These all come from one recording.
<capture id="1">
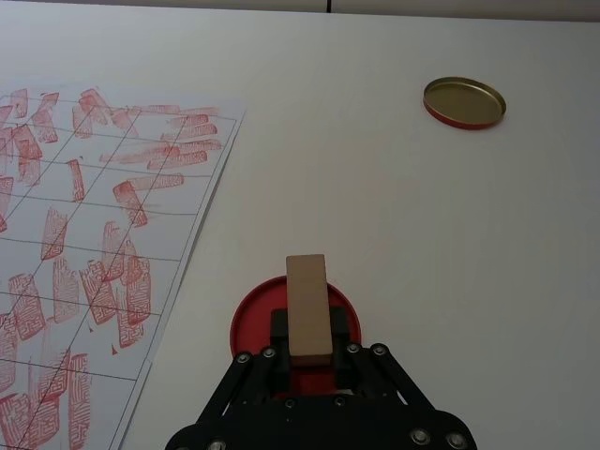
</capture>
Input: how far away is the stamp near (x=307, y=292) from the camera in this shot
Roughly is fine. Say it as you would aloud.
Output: Sixteen centimetres.
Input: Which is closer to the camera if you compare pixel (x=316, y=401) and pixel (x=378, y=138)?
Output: Pixel (x=316, y=401).
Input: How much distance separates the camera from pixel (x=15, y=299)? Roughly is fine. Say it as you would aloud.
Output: Twenty centimetres.
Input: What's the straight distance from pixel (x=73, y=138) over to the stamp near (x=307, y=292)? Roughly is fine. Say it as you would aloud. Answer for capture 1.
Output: Twenty-two centimetres.
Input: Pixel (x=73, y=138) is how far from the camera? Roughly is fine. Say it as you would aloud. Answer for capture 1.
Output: Twenty-seven centimetres.
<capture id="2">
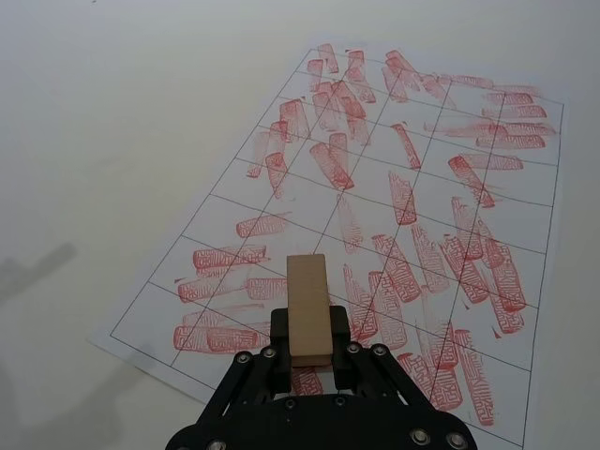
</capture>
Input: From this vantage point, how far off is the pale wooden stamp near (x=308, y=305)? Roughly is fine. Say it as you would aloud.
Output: Sixteen centimetres.
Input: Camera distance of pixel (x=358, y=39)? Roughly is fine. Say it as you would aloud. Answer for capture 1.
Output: Thirty-six centimetres.
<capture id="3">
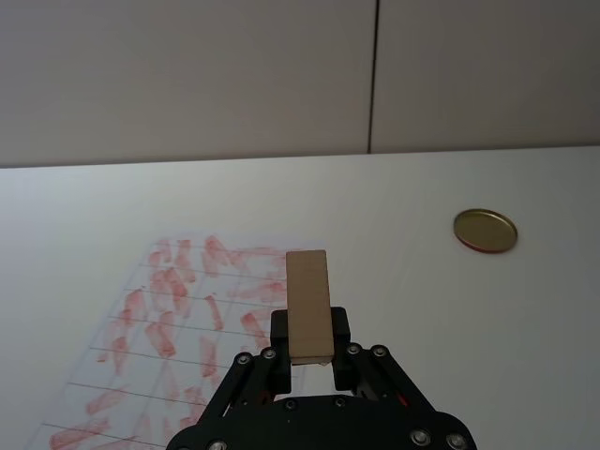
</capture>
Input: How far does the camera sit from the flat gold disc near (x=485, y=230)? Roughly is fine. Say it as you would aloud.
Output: Forty centimetres.
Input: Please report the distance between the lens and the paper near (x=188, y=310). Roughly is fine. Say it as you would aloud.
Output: Thirty-five centimetres.
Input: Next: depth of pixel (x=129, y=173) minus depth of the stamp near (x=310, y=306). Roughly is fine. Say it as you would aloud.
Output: Thirty-seven centimetres.
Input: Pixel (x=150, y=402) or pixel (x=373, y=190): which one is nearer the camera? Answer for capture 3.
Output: Pixel (x=150, y=402).
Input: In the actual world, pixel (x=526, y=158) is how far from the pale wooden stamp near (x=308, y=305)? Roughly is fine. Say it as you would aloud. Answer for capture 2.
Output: Eighteen centimetres.
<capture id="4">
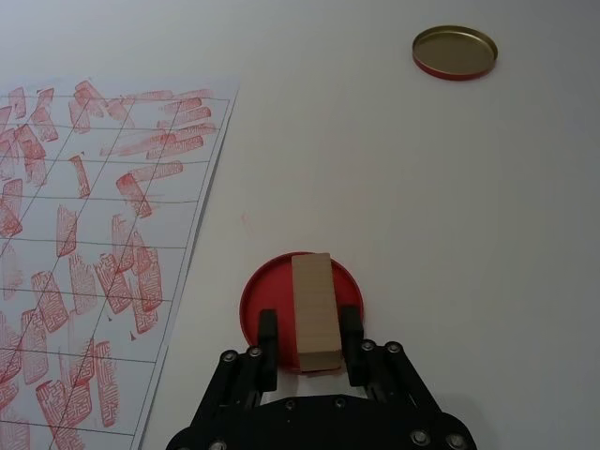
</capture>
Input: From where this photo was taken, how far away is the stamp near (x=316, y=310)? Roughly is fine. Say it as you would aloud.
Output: Sixteen centimetres.
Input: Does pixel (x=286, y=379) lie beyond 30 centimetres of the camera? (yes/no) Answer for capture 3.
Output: No.
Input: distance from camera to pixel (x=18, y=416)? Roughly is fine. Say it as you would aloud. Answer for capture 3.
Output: Thirty centimetres.
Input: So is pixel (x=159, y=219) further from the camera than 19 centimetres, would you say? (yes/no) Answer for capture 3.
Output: Yes.
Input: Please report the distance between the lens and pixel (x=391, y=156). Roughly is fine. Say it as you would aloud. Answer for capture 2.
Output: Twenty-four centimetres.
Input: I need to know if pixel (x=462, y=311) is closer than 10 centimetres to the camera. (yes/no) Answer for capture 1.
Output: No.
